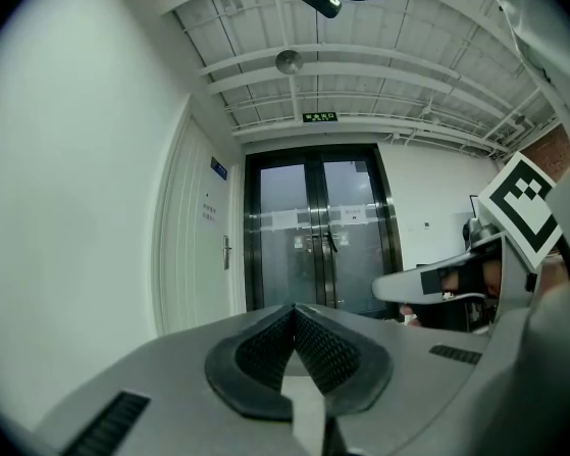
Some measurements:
Is the door at pixel (196, 261) at less than 0.4 m from the camera? (Y/N) -> N.
depth of pixel (354, 200) -> Somewhere near 1.85 m.
Roughly how far is pixel (354, 200) from the door at pixel (196, 261) in the actual scene? -> It comes to 1.84 m.
